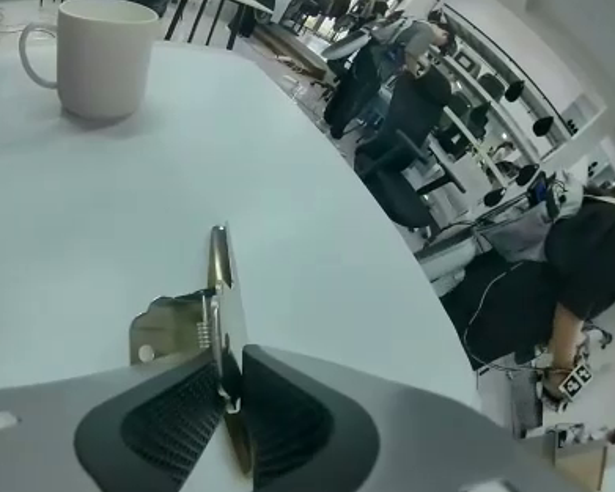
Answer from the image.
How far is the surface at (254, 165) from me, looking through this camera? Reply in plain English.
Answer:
From the viewpoint of this photo, the surface at (254, 165) is 24.4 cm away.
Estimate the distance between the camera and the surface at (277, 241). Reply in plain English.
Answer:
In this image, the depth of the surface at (277, 241) is roughly 21.6 cm.
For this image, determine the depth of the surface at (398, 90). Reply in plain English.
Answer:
Along the camera's viewing axis, the surface at (398, 90) is 124.6 cm out.
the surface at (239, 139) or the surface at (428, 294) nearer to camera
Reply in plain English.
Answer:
The surface at (239, 139) and the surface at (428, 294) differ in depth, and the closer of them is the surface at (239, 139).
